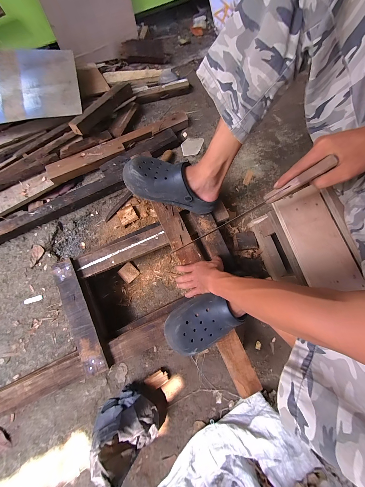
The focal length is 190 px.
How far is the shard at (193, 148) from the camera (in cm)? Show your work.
Edges: (180, 146), (202, 146)
True span: about 8.8 cm
Apparent span = 202 - 180 = 22 px
Distance = focal length * true span / apparent span = 190 * 8.8 / 22 = 76.0 cm
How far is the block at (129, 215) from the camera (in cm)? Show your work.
Edges: (119, 219), (135, 211)
True span: about 6.8 cm
Apparent span = sqrt((135 - 119)^2 + (219 - 211)^2) = 18 px
Distance = focal length * true span / apparent span = 190 * 6.8 / 18 = 71.8 cm
